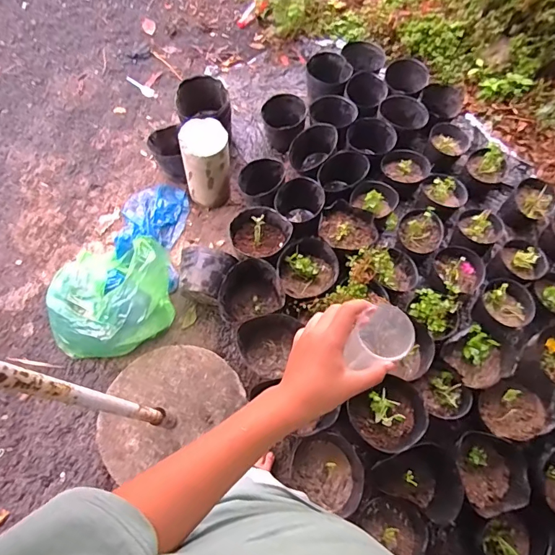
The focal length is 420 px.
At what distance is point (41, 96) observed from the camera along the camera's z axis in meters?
1.769

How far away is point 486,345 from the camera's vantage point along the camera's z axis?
118.7 centimetres

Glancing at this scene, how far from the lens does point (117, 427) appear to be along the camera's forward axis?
1166 mm

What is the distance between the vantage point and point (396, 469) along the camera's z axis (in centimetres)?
113.4

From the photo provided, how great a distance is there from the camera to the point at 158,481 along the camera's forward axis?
1.175 feet

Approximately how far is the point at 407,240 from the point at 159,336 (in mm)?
866

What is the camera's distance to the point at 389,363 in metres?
0.443

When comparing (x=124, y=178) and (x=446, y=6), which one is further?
(x=446, y=6)

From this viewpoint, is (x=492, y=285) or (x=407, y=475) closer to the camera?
(x=407, y=475)

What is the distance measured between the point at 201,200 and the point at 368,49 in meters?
0.925

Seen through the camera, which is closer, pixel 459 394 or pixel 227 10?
pixel 459 394

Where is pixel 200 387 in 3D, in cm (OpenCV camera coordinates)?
(-22.2, 31.7, 121.9)

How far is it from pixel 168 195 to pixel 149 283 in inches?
18.82

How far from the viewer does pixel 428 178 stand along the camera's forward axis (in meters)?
1.485

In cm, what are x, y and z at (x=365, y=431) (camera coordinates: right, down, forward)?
(24.6, 43.0, 117.9)

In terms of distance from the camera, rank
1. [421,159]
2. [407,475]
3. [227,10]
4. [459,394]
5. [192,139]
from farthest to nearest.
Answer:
[227,10] → [421,159] → [192,139] → [459,394] → [407,475]

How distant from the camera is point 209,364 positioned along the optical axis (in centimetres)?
124.9

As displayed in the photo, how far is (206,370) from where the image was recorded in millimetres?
1240

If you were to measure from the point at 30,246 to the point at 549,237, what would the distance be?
1805mm

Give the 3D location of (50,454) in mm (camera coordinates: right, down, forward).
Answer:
(-657, 513, 1222)

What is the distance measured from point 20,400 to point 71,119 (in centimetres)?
111.1

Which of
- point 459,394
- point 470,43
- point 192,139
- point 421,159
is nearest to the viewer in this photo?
point 459,394

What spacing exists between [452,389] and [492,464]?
0.223 m
